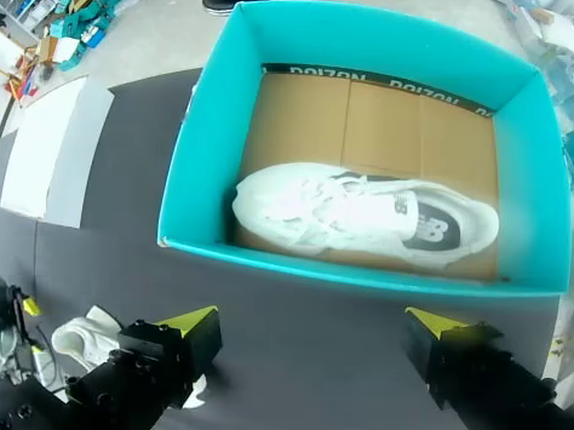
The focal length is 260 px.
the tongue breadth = 36 millimeters.
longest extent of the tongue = 75 millimeters.
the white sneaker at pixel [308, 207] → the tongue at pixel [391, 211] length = 78 millimeters.
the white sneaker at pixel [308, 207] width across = 72 millimeters.
